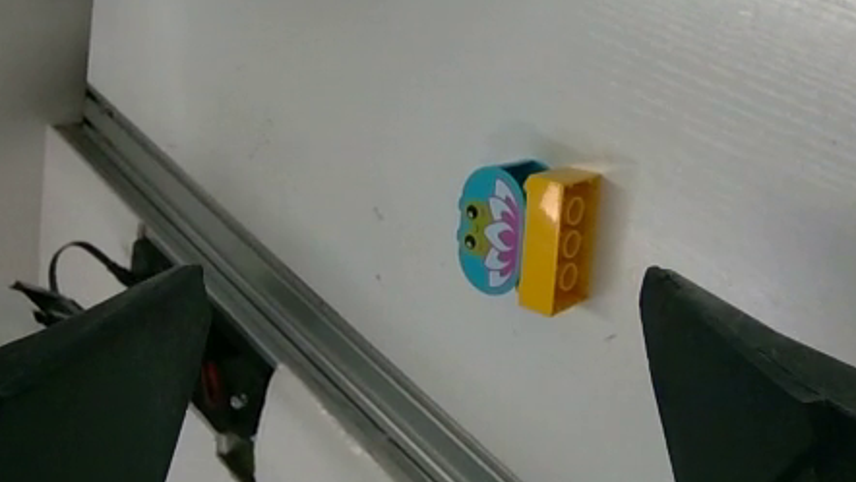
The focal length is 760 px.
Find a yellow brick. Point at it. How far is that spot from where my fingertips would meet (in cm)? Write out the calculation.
Where the fingertips would meet: pixel (420, 285), depth ≈ 14.9 cm
Yellow brick: pixel (564, 194), depth ≈ 33.9 cm
Ahead = object depth − fingertip depth = 33.9 − 14.9 = 19.0 cm
Right of the fingertips ≈ 5.6 cm
Down from the fingertips ≈ -1.6 cm
Total distance = √(ahead² + right² + down²) = √(19.0² + 5.6² + (-1.6)²) = 19.9 cm
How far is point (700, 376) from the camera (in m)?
0.11
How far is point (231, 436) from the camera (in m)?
0.61
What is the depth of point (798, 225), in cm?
29.7
